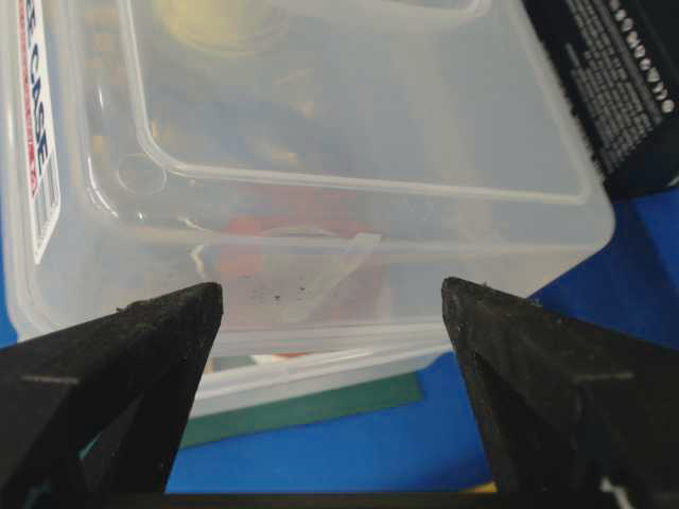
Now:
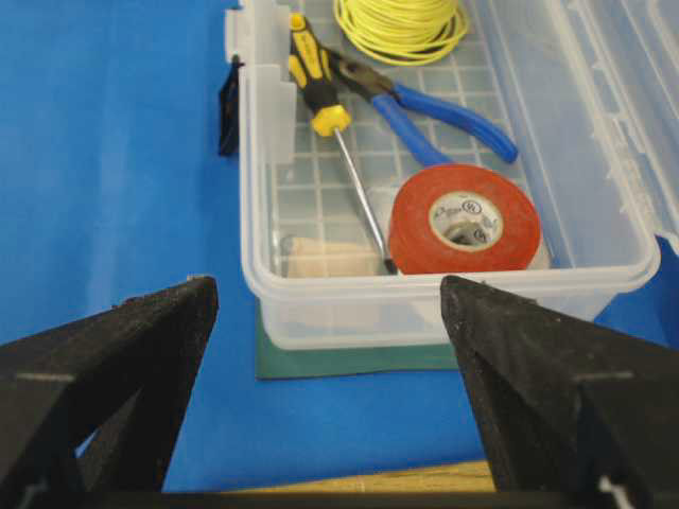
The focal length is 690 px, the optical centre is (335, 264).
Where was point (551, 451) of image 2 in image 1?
on the gripper
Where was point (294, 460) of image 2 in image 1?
out of view
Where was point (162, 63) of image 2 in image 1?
out of view
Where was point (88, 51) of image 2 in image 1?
out of view
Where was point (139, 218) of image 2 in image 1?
out of view
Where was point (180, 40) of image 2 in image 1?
out of view
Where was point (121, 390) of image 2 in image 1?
on the gripper
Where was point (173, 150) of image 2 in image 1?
out of view
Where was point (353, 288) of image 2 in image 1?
hidden
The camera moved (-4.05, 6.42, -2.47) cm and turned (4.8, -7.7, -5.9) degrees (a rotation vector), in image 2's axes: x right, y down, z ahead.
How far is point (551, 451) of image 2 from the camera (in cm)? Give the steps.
In image 1: it moves with the camera, so can't triangulate
Depth by eye ≈ 11.5 cm
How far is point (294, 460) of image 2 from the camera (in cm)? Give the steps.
In image 1: out of view, so can't triangulate
Depth by eye ≈ 33.0 cm
